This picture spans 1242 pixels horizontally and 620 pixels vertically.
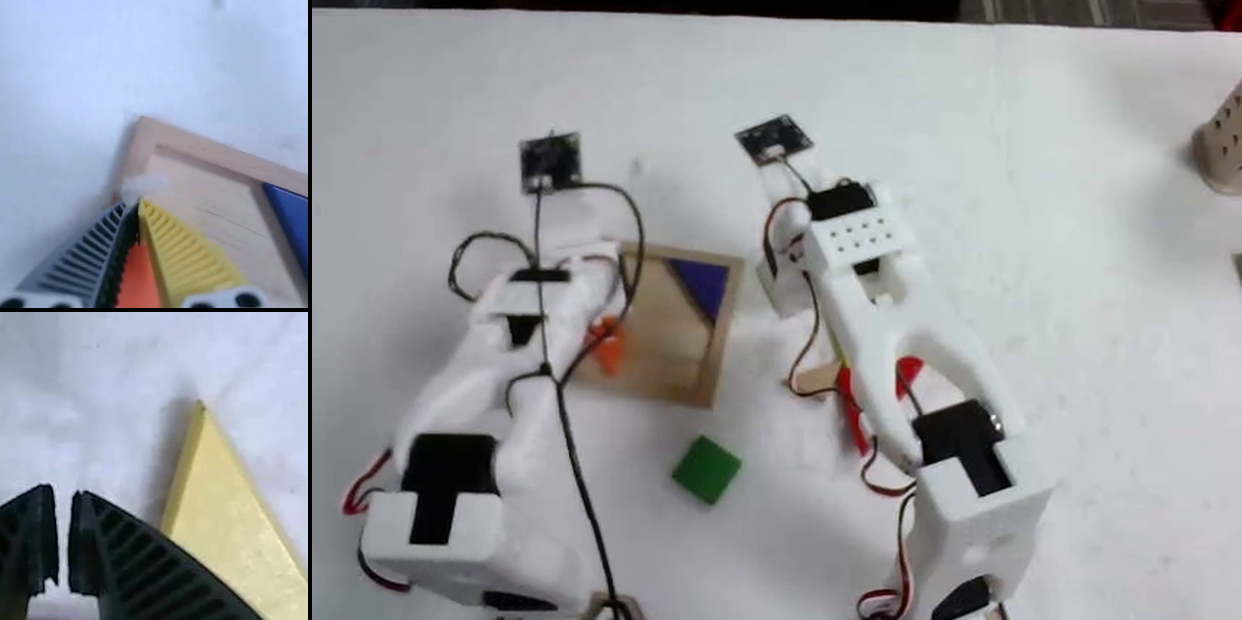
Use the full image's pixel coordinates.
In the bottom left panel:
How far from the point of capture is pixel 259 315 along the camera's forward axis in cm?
13.9

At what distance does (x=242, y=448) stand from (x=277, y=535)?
2.0cm

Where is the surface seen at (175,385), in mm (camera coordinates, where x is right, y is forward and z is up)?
(5, 143, 17)

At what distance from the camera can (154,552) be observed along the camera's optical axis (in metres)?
0.108

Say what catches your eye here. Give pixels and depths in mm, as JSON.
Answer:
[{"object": "yellow triangle", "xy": [250, 545], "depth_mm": 149}]

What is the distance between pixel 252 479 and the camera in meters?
0.152

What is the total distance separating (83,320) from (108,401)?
1.8 cm

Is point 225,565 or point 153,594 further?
point 225,565

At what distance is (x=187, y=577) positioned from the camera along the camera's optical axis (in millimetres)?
101

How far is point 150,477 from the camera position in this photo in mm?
150

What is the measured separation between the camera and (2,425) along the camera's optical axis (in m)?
0.143

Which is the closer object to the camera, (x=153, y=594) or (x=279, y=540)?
(x=153, y=594)

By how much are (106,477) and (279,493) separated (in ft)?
0.128

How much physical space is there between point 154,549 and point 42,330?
0.182ft

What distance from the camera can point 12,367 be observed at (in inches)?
5.45

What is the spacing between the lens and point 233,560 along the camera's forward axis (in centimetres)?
15.0

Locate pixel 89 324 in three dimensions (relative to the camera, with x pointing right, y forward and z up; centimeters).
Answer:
(-1.3, 13.7, 2.9)
